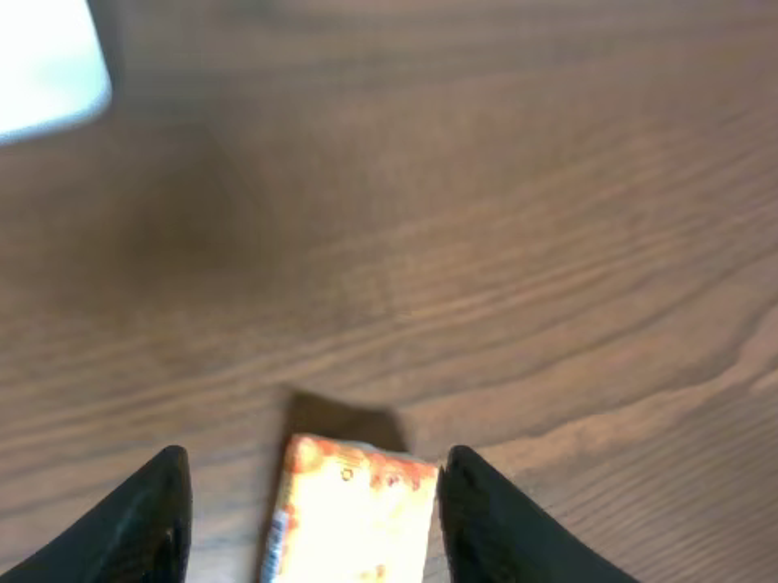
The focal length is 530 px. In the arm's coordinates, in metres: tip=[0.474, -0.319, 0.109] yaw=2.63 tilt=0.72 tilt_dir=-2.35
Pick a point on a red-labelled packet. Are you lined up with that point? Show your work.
Red-labelled packet: at (349, 533)
Spot straight below the gripper: (241, 444)
Error right in the image ≈ 0.034 m
Error up in the image ≈ -0.028 m
Image right, in the arm's axes = (cos(yaw), sin(yaw)) = (cos(2.63), sin(2.63)) = (-0.872, 0.490)
Image up, in the arm's axes = (-sin(yaw), cos(yaw)) = (-0.490, -0.872)
Move = error right × image right + error up × image up = 0.034 × (-0.872, 0.490) + (-0.028) × (-0.490, -0.872) = (-0.016, 0.041) m
Goal = tip + move = (0.474, -0.319) + (-0.016, 0.041) = (0.458, -0.278) m
Length of the move = √((-0.016)² + 0.041²) = 0.044 m
Lined up (within 0.02 m)? 0.044 ≥ 0.02, so no
